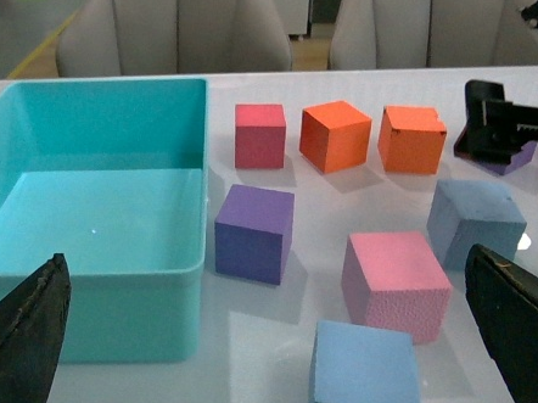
1. Is the blue foam cube at pixel (363, 367) left or right of the robot hand? Return JSON.
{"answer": "right"}
2. From the wrist camera view, how far is the purple cube at pixel (255, 219) from the fingertips (cm)? Return JSON.
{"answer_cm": 30.6}
3. how far is the blue foam cube at pixel (363, 367) in front of gripper along the direction its pointing
Give it in cm. Return JSON.
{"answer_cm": 10.6}
4. Quick one: in the hand's frame, is the blue foam cube at pixel (363, 367) up or down from the tool line, and how far (cm)? Return JSON. Count down as positive.
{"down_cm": 18.7}
